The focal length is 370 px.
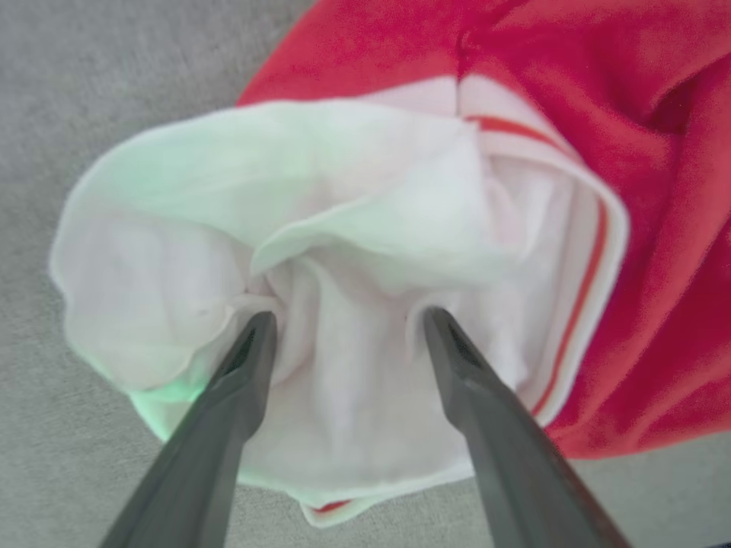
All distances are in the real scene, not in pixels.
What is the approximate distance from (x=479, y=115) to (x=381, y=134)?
27mm

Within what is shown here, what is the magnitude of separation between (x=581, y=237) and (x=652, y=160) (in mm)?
28

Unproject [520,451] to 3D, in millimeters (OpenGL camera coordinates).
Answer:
(26, -30, -64)

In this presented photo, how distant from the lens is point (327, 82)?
0.320 ft

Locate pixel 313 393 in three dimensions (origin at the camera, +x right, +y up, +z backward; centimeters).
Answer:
(-1.6, -3.6, -11.1)

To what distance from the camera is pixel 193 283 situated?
0.345 feet

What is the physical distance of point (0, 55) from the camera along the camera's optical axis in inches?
4.34

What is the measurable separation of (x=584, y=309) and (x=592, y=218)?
0.026 metres

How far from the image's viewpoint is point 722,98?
0.096 meters

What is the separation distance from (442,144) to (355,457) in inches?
3.61

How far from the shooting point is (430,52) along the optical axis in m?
0.097

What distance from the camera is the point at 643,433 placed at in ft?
0.419

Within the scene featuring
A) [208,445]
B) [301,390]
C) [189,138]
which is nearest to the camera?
[208,445]

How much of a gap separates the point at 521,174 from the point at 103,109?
130 mm

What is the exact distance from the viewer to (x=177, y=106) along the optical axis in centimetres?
11.2

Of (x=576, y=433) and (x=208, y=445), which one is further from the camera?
(x=576, y=433)

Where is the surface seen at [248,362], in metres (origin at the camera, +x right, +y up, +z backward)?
(-0.026, -0.020, -0.083)

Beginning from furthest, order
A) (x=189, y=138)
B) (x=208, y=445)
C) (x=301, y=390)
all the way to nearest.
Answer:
(x=301, y=390)
(x=189, y=138)
(x=208, y=445)

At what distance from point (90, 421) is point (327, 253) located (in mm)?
123

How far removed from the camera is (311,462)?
111mm

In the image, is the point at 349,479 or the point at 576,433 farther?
the point at 576,433

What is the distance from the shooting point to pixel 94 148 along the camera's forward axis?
0.116m

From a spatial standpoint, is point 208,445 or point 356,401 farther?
point 356,401
